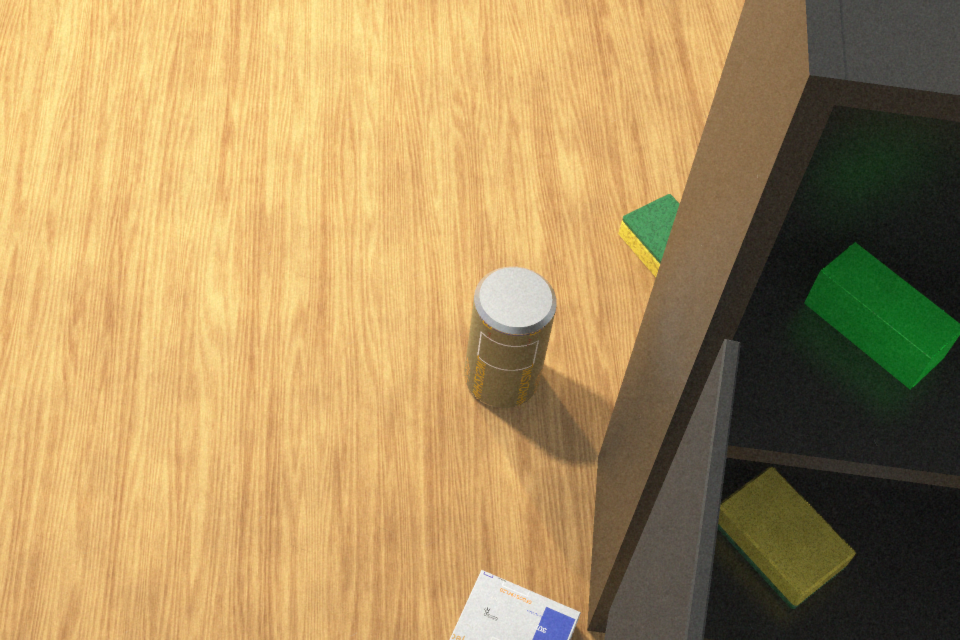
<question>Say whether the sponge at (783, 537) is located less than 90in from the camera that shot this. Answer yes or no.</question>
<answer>yes</answer>
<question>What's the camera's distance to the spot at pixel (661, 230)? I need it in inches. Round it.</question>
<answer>I'd estimate 47in.</answer>
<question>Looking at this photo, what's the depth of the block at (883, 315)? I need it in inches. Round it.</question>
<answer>That's 30in.</answer>
